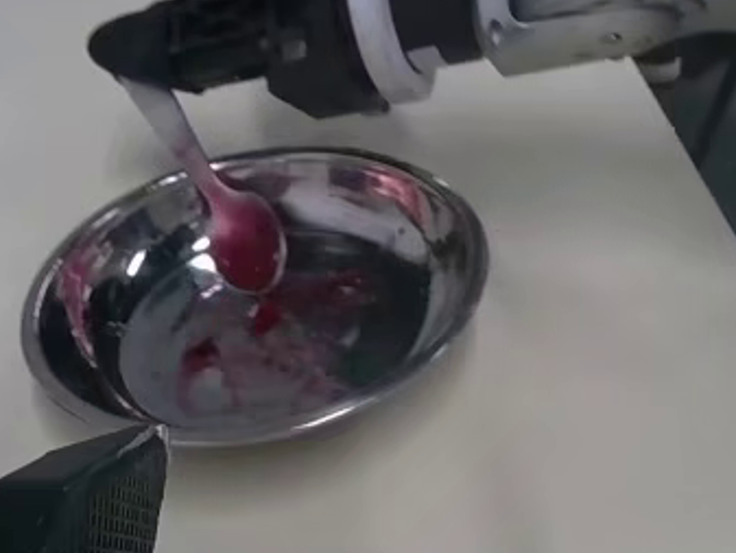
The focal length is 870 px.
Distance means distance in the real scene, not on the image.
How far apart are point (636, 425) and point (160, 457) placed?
6.37 inches

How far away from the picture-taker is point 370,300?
278mm

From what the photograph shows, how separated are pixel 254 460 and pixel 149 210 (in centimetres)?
10.4

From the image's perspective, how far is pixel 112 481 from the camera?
0.083m

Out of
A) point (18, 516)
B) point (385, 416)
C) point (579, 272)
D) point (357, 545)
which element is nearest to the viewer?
point (18, 516)

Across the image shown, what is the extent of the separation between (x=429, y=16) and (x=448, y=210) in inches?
2.25

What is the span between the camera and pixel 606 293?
27.1 centimetres

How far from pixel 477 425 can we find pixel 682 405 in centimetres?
5.7

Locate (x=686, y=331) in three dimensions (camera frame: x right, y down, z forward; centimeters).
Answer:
(9.5, 1.7, 25.5)

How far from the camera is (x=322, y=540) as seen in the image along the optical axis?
212 mm

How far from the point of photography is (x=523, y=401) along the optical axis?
24.1 centimetres

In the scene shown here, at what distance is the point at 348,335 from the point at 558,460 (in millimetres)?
78

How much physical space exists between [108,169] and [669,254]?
22.2 cm

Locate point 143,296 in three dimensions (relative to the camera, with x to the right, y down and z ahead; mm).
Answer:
(-74, 7, 288)

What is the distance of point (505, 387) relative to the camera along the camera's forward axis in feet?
0.806

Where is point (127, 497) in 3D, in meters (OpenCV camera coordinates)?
(-0.025, 0.023, 0.087)

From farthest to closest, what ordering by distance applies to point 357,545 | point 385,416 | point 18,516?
point 385,416 → point 357,545 → point 18,516

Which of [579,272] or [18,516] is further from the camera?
[579,272]

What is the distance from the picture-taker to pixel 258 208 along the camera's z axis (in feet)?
0.954

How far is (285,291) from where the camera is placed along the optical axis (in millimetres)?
288

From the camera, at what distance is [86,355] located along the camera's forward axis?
0.854 ft

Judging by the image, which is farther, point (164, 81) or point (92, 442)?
point (164, 81)

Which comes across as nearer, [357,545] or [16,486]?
[16,486]
